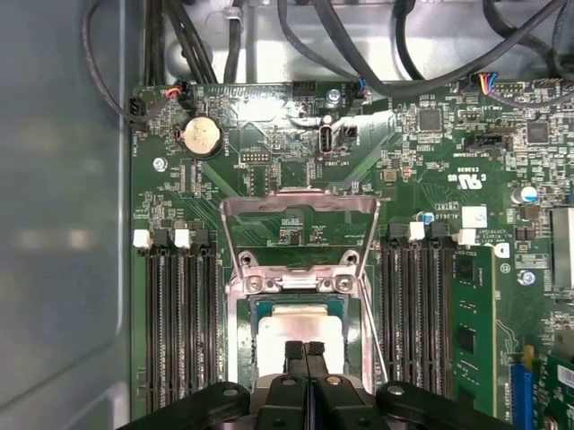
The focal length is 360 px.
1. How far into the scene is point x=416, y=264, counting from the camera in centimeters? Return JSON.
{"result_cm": 18.5}
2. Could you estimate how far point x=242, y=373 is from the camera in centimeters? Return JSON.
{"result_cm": 18.5}
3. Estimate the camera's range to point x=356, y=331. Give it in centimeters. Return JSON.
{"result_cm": 18.5}
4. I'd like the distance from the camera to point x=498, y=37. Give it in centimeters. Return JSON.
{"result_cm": 20.5}
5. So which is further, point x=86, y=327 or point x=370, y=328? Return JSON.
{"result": "point x=370, y=328"}
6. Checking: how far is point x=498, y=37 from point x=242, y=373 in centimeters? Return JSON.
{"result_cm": 23.8}
